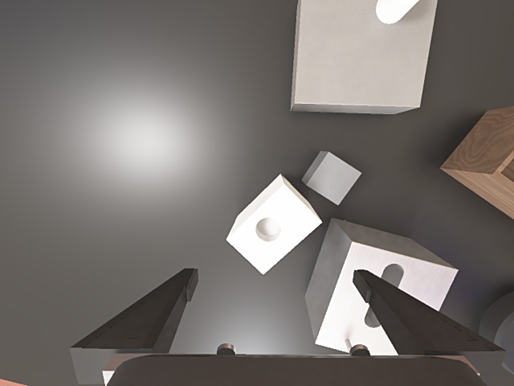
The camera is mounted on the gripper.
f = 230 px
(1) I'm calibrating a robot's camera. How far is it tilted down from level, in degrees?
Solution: 79 deg
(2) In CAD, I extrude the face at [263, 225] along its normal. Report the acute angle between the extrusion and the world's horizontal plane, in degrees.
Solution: 90 deg
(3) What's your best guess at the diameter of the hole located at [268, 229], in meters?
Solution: 0.019 metres
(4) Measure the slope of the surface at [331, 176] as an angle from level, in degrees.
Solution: 0 deg
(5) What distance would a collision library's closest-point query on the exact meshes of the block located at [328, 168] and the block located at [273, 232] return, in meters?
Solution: 0.010 metres
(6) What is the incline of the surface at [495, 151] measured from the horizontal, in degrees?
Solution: 90 deg
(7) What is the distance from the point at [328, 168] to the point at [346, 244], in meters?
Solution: 0.062 metres
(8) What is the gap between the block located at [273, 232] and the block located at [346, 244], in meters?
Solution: 0.028 metres
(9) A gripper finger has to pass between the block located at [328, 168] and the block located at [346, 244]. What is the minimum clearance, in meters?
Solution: 0.021 metres
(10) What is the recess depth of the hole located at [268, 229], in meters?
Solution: 0.013 metres
